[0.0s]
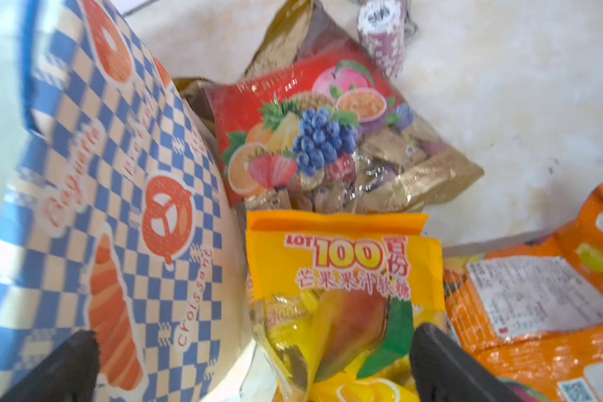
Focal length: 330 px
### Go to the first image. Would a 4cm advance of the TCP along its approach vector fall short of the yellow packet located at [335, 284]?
yes

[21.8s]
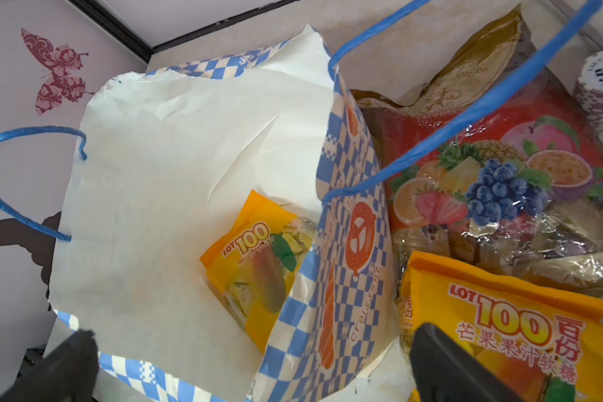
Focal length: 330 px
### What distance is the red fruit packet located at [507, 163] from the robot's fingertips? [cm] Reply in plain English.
The straight-line distance between the gripper tips and the red fruit packet located at [507, 163] is 29.3cm.

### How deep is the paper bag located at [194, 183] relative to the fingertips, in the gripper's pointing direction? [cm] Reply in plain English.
In the pointing direction, the distance still to close between the jaws and the paper bag located at [194, 183] is 31.8cm.

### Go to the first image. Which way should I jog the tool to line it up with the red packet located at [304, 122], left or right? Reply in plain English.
For alignment with the red packet located at [304, 122], the direction of travel is right.

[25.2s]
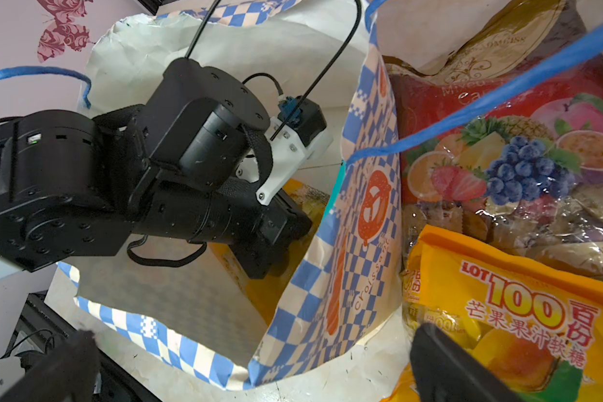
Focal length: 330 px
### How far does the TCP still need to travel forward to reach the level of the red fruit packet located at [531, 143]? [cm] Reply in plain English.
Measured along the approach axis, the fingertips are short of the red fruit packet located at [531, 143] by 17.8cm.

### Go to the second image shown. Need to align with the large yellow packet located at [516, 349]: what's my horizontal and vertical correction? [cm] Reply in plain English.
You point straight at the large yellow packet located at [516, 349] after moving 17.2cm right and 11.1cm down.

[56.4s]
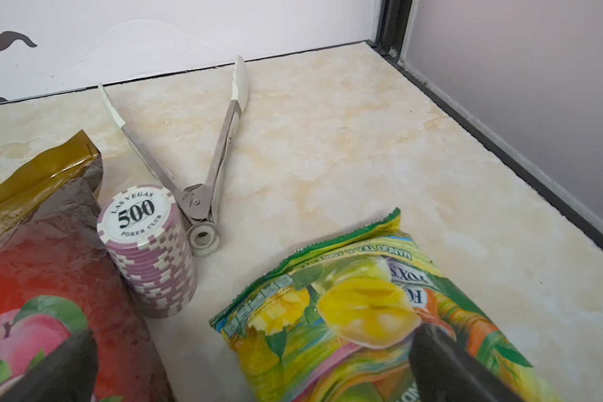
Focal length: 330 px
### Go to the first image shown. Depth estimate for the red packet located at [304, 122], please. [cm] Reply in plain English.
From the look of it, the red packet located at [304, 122] is 28.6cm from the camera.

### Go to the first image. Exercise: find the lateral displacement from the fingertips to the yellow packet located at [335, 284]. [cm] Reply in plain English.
Taken left-right from the claw, the yellow packet located at [335, 284] is located 5.0cm right.

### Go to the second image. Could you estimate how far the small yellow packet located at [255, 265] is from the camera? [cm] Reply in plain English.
The small yellow packet located at [255, 265] has a depth from the camera of 39.5cm.

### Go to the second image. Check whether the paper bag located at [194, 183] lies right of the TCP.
no

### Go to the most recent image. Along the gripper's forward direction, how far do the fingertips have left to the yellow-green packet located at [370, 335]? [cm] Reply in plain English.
Moving straight along its axis, the tool tip reaches the level of the yellow-green packet located at [370, 335] after 3.1cm.

